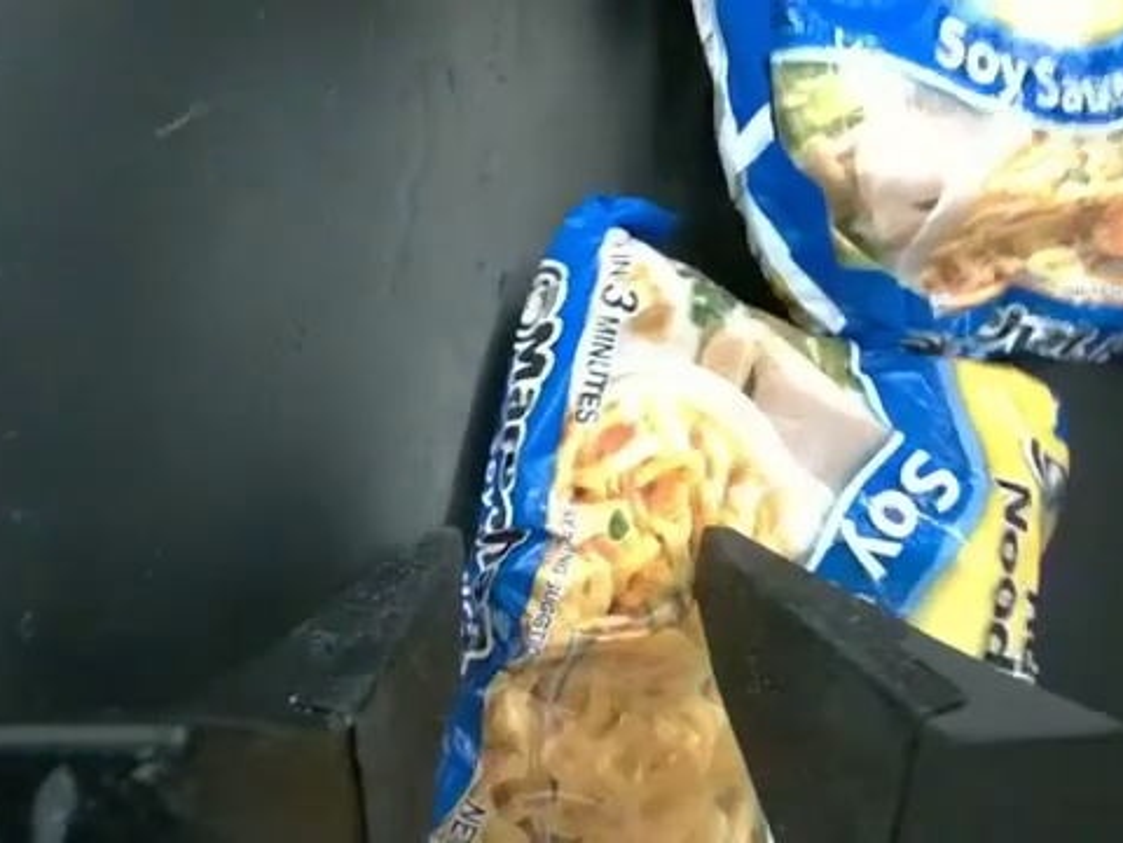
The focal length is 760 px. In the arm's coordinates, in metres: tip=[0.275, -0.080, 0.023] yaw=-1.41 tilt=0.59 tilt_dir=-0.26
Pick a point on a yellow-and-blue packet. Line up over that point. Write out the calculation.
Yellow-and-blue packet: at (565, 506)
Where the gripper would land: (584, 560)
Offset right in the image ≈ -0.003 m
Offset up in the image ≈ 0.008 m
Image right, in the arm's axes = (cos(yaw), sin(yaw)) = (cos(-1.41), sin(-1.41)) = (0.160, -0.987)
Image up, in the arm's axes = (-sin(yaw), cos(yaw)) = (0.987, 0.160)
Move = offset right × image right + offset up × image up = -0.003 × (0.160, -0.987) + 0.008 × (0.987, 0.160) = (0.007, 0.004) m
Goal = tip + move = (0.275, -0.080) + (0.007, 0.004) = (0.282, -0.076) m
Distance to move = √(0.007² + 0.004²) = 0.008 m
Lined up before moving (within 0.02 m)? 0.008 < 0.02, so yes
